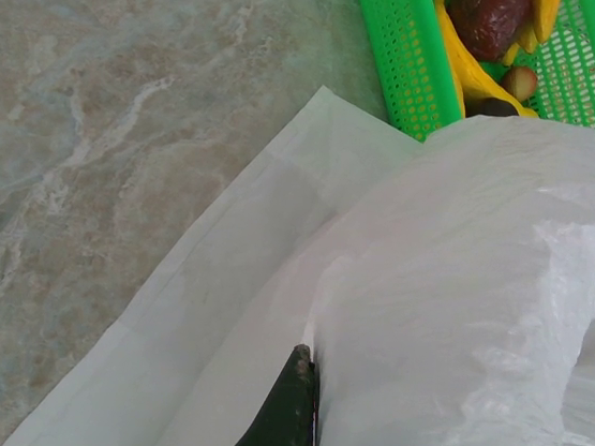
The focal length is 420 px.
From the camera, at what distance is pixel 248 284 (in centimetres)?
29.6

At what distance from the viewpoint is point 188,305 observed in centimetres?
27.5

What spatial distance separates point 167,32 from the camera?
299mm

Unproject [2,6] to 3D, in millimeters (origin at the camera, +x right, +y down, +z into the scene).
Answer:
(-175, -128, 255)

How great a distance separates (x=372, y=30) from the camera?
0.36 m

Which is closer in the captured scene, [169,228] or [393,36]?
[169,228]

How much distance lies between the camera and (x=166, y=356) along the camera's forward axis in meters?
0.26

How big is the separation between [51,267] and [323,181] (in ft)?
0.64

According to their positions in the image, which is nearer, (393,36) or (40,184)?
(40,184)

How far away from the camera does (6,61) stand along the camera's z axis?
0.25m

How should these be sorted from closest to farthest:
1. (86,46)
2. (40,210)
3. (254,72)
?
(40,210), (86,46), (254,72)

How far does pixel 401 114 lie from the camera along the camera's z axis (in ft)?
1.14

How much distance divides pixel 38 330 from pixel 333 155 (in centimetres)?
23.6

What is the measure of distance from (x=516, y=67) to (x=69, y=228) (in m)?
0.44

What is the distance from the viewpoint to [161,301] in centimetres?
26.8

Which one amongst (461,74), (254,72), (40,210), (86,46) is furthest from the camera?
(461,74)

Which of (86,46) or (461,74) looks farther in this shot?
(461,74)

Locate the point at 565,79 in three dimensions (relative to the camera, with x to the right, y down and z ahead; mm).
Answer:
(282, -150, 427)

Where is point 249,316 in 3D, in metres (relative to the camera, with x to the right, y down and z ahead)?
(-0.033, 0.064, 0.287)

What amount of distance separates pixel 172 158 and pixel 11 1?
129 mm

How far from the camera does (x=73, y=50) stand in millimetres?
268

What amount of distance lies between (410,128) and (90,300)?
0.857ft

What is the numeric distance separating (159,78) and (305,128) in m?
0.11
